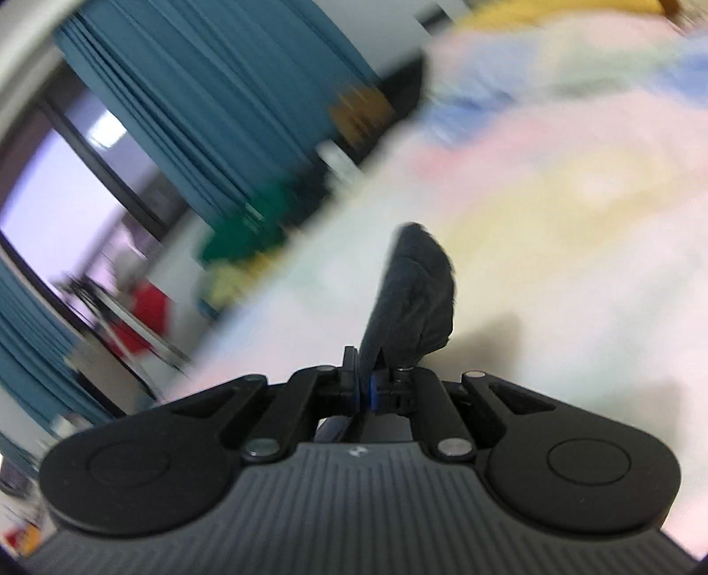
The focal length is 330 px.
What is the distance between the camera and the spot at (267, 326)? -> about 52.3 cm
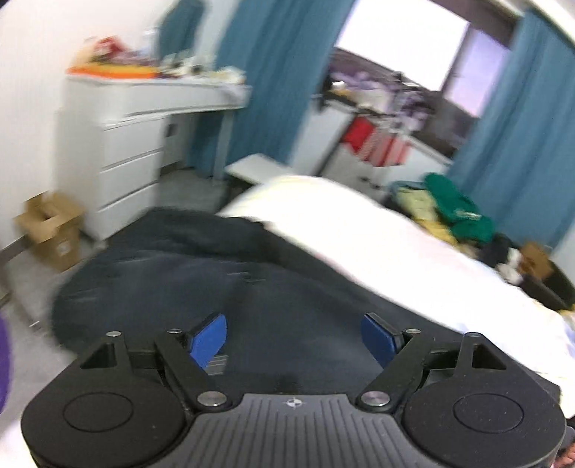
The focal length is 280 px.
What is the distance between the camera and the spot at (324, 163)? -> about 129.5 cm
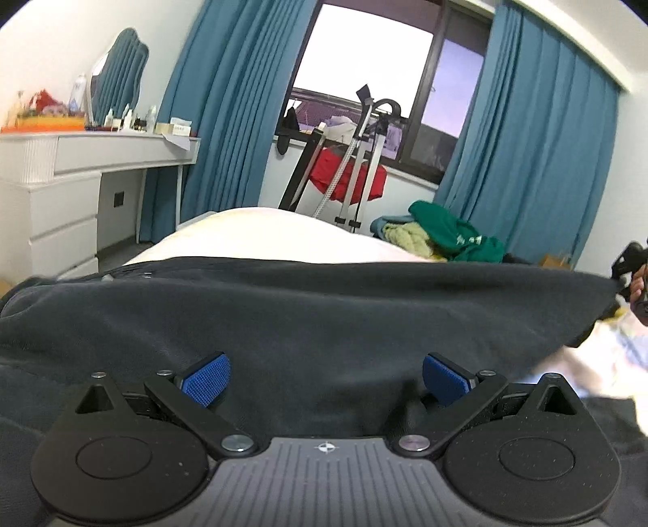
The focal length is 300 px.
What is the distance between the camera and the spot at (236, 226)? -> about 55.3 cm
